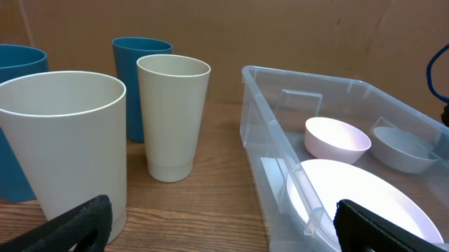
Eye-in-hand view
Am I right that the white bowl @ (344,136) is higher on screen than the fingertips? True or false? True.
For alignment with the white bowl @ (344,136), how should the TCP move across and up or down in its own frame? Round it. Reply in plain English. It's 10 inches to the right and 6 inches down in the gripper's frame.
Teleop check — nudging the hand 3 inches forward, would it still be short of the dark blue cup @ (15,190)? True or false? true
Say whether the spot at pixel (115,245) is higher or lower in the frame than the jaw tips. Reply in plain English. The spot at pixel (115,245) is lower in the frame.
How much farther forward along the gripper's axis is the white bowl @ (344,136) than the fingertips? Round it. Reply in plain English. 13 inches in the pointing direction.
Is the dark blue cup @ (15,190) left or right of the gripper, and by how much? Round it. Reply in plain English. Looks like 10 inches to the left.
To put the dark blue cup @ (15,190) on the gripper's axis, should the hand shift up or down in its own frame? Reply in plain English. Go down.
